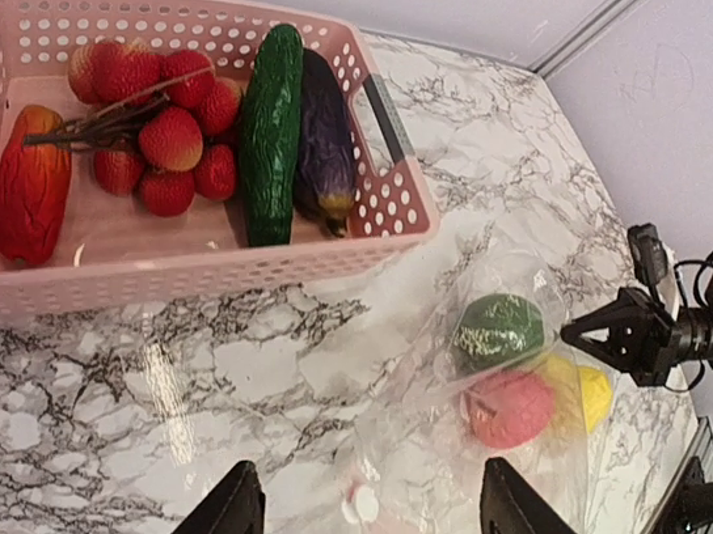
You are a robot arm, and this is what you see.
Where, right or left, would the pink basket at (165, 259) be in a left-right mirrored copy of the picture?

right

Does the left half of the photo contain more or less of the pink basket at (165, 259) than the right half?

more

